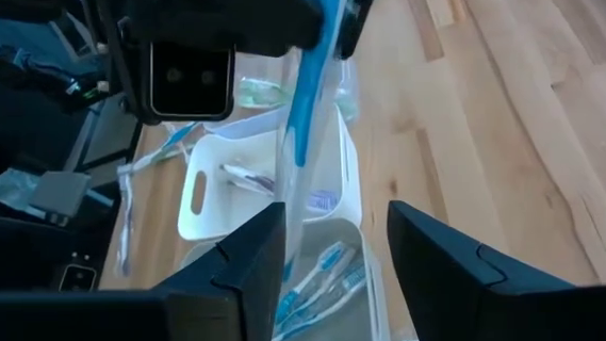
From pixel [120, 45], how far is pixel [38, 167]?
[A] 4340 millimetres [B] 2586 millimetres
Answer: [B] 2586 millimetres
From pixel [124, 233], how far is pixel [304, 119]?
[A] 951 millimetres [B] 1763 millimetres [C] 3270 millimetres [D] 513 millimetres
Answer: [D] 513 millimetres
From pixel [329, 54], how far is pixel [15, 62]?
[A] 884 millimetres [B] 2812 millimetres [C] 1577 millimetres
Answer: [A] 884 millimetres
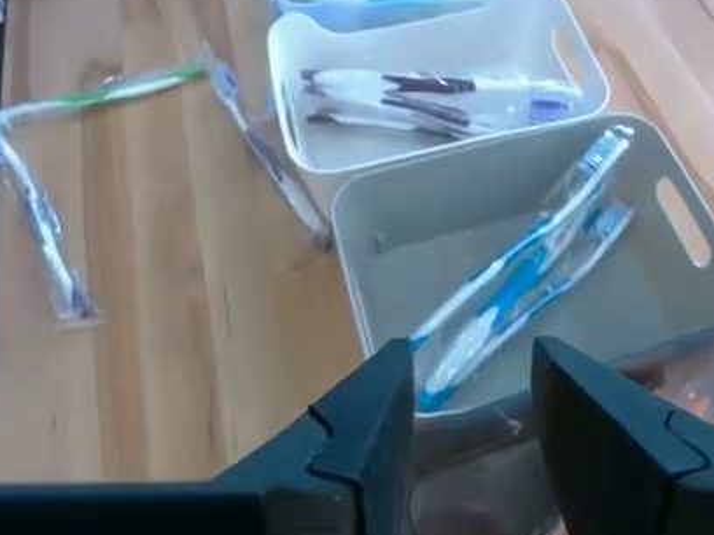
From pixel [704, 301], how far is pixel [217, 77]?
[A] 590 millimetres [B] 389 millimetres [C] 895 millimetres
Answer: [B] 389 millimetres
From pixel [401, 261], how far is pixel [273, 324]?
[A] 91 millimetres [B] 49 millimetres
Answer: [A] 91 millimetres
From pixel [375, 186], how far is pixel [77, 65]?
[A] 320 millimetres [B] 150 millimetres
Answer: [A] 320 millimetres
